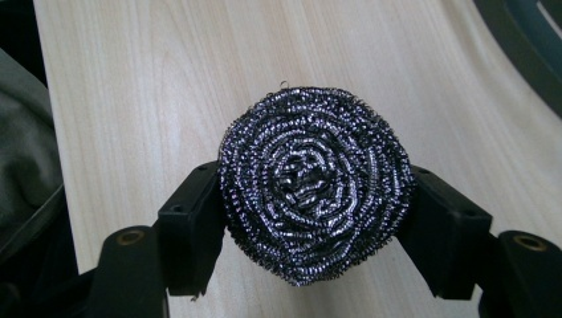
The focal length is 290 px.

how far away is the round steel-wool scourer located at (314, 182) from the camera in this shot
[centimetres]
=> 6.5
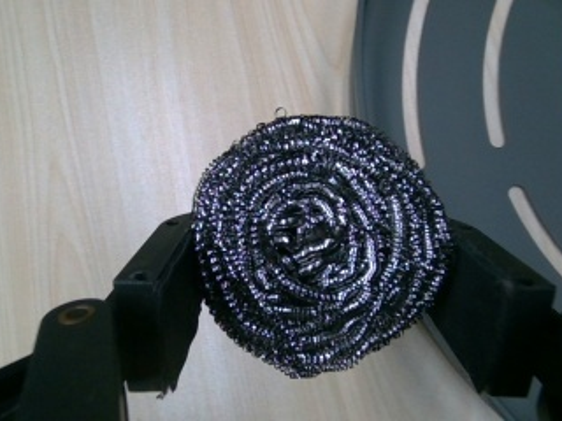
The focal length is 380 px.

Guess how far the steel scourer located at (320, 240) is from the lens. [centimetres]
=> 6.5
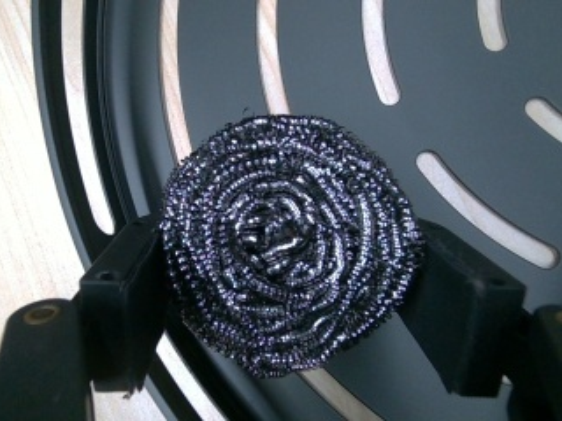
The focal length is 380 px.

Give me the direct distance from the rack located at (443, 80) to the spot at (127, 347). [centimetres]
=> 13.7
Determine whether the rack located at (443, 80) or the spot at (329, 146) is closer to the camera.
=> spot at (329, 146)
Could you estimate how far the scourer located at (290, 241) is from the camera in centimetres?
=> 6.6
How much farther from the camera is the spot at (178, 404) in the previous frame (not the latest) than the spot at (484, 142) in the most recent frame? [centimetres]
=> 5.5
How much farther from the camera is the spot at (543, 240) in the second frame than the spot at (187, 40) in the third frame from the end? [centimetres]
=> 2.7
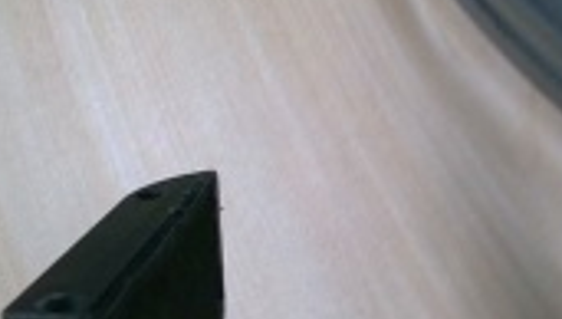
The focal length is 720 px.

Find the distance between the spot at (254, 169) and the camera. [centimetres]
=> 18.3
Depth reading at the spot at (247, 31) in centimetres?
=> 19.0
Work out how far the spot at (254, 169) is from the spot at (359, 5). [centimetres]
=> 4.9
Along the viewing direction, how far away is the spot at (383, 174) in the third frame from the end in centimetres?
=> 6.8
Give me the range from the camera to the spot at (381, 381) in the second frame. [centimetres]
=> 18.8
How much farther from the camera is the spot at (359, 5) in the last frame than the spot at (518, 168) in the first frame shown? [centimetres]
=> 4.2
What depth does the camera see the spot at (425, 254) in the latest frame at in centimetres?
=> 16.6
